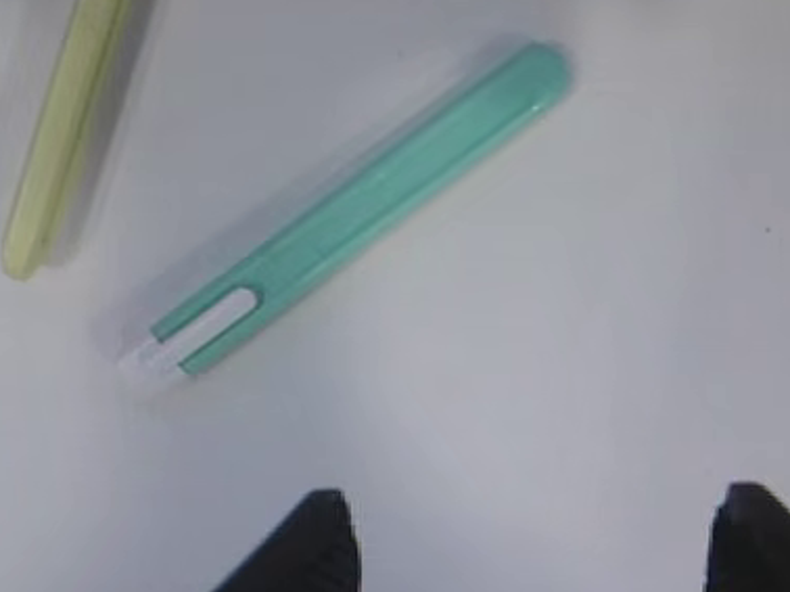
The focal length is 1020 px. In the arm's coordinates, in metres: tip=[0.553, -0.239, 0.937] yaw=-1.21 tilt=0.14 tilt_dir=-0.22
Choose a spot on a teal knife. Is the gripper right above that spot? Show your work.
Teal knife: pixel (356, 212)
Where the gripper would land: (471, 229)
Offset right in the picture ~ -0.027 m
Offset up in the picture ~ 0.007 m
Picture right, in the arm's axes = (cos(yaw), sin(yaw)) = (cos(-1.21), sin(-1.21)) = (0.353, -0.936)
Picture up, in the arm's axes = (-sin(yaw), cos(yaw)) = (0.936, 0.353)
Move = offset right * picture right + offset up * picture up = -0.027 * (0.353, -0.936) + 0.007 * (0.936, 0.353) = (-0.003, 0.028) m
New position = tip + move = (0.553, -0.239) + (-0.003, 0.028) = (0.550, -0.211) m
Distance to move = sqrt((-0.003)**2 + 0.028**2) = 0.028 m
Lined up (within 0.02 m)? 0.028 >= 0.02, so no
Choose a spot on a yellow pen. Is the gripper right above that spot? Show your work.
Yellow pen: pixel (82, 57)
Where the gripper would land: (471, 229)
Offset right in the picture ~ -0.085 m
Offset up in the picture ~ 0.043 m
Picture right, in the arm's axes = (cos(yaw), sin(yaw)) = (cos(-1.21), sin(-1.21)) = (0.353, -0.936)
Picture up, in the arm's axes = (-sin(yaw), cos(yaw)) = (0.936, 0.353)
Move = offset right * picture right + offset up * picture up = -0.085 * (0.353, -0.936) + 0.043 * (0.936, 0.353) = (0.010, 0.095) m
New position = tip + move = (0.553, -0.239) + (0.010, 0.095) = (0.563, -0.144) m
Distance to move = sqrt(0.010**2 + 0.095**2) = 0.096 m
Lined up (within 0.02 m)? 0.096 >= 0.02, so no
